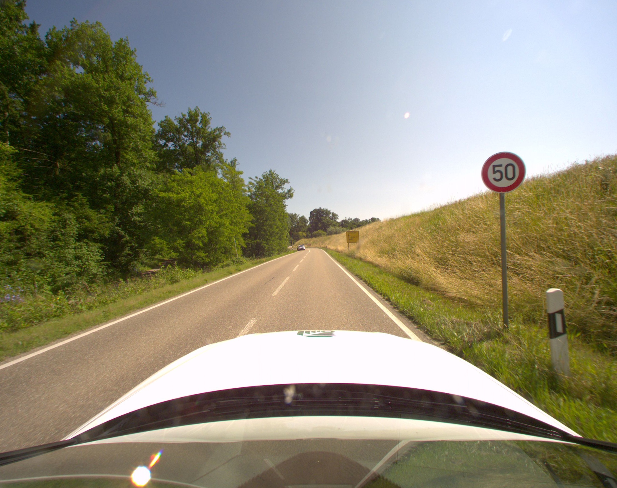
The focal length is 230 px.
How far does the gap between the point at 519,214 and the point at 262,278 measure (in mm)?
10124

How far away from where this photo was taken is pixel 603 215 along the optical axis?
18.2ft

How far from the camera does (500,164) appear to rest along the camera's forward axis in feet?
11.3

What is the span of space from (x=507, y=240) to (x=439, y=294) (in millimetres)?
2995

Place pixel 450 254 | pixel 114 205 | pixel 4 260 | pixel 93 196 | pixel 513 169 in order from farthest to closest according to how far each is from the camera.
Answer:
1. pixel 114 205
2. pixel 93 196
3. pixel 4 260
4. pixel 450 254
5. pixel 513 169

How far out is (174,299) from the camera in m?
6.61

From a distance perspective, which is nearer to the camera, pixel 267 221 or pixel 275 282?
pixel 275 282

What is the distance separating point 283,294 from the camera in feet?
22.6

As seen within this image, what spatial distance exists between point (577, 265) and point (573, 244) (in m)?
0.53

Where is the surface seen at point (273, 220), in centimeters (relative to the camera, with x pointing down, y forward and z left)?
(-309, 3299, 564)

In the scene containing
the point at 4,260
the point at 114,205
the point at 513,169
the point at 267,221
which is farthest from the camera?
the point at 267,221

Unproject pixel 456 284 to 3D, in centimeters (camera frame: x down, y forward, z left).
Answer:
(113, 639, -399)

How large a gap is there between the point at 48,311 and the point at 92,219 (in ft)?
55.3

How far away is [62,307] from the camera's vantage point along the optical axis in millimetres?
7050

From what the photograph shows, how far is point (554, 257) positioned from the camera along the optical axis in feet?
17.7

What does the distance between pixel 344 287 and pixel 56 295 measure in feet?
28.1

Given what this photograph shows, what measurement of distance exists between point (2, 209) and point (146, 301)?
10.8 m

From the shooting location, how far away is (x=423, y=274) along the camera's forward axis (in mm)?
8421

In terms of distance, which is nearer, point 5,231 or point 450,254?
point 450,254

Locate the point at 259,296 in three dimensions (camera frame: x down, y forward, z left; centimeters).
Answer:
(153, 663, 154)

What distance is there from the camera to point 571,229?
4.72 meters

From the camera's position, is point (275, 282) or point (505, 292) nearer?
point (505, 292)

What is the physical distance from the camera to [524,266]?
18.6 ft
